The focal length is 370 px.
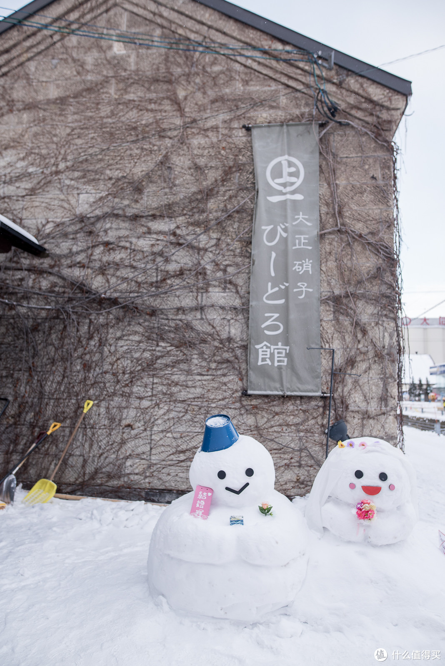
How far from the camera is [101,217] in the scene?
4332 mm

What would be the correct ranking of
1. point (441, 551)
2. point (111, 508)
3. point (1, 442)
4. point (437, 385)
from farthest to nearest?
1. point (437, 385)
2. point (1, 442)
3. point (111, 508)
4. point (441, 551)

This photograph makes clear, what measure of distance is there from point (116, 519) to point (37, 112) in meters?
4.83

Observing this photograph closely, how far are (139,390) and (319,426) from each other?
193 cm

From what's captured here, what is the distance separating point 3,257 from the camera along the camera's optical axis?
4395 millimetres

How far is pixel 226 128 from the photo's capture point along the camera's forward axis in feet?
14.1

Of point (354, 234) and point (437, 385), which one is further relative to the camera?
point (437, 385)

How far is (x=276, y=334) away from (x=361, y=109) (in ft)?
8.88

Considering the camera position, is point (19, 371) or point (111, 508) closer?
point (111, 508)

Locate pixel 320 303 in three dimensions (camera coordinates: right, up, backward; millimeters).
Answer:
(1035, 315, -3918)

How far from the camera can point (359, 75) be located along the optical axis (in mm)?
4113

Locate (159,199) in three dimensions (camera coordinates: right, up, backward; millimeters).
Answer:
(-732, 1548, -4289)

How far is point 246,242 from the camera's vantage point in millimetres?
4105

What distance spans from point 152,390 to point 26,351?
1.56 meters

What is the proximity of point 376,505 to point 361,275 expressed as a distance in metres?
2.46

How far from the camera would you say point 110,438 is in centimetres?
400

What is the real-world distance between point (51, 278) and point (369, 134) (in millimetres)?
3939

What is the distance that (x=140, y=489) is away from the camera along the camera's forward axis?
387cm

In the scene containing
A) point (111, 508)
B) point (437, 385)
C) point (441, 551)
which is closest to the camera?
point (441, 551)

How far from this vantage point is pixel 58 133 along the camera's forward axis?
4559mm

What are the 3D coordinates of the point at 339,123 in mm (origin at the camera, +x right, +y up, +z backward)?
(1305, 2339, -4117)

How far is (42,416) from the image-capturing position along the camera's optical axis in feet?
13.5

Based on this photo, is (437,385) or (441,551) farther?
(437,385)
